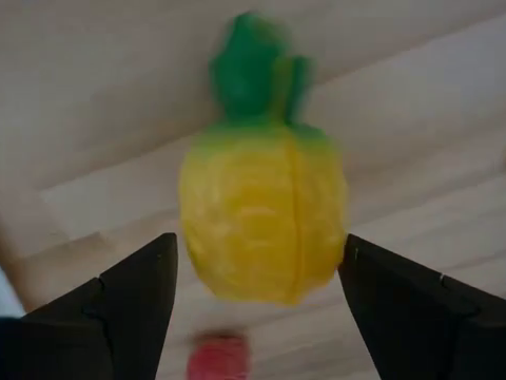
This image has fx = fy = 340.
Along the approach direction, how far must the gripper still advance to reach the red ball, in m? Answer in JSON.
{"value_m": 0.018}
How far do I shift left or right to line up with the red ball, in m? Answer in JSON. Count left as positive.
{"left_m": 0.013}
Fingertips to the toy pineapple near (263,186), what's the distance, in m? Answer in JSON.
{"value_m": 0.034}
